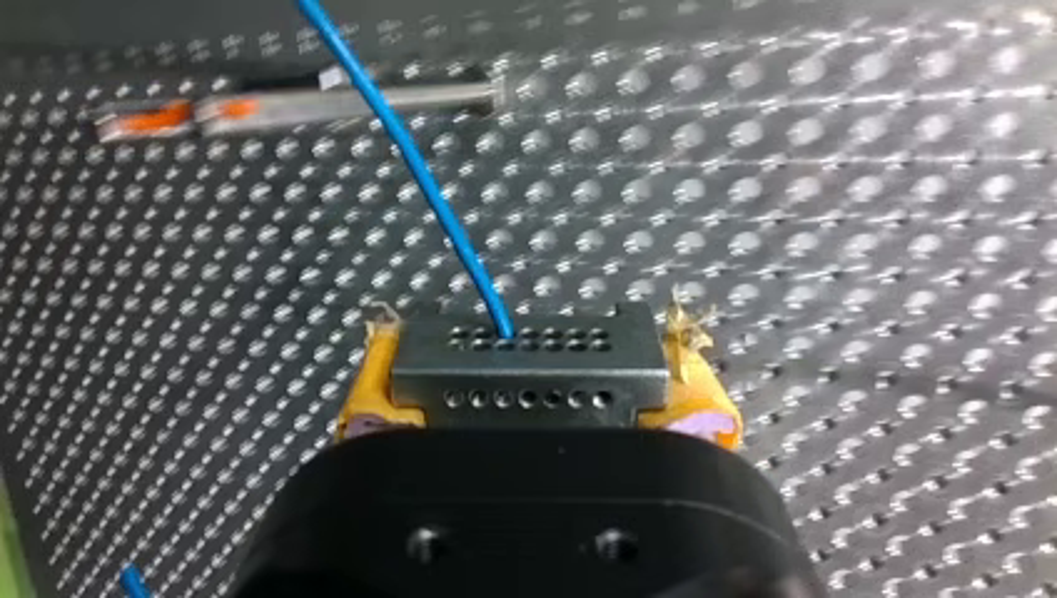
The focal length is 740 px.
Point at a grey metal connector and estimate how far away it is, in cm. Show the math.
Pixel: (524, 355)
Edge pixels: (392, 365), (664, 365)
Span in the image = 664 - 392 = 272 px
Real span ≈ 4.3 cm
Distance = focal length * real span / span in the image = 740 * 4.3 / 272 = 11.7 cm
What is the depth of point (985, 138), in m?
0.243
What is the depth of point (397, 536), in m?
0.074
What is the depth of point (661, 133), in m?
0.279
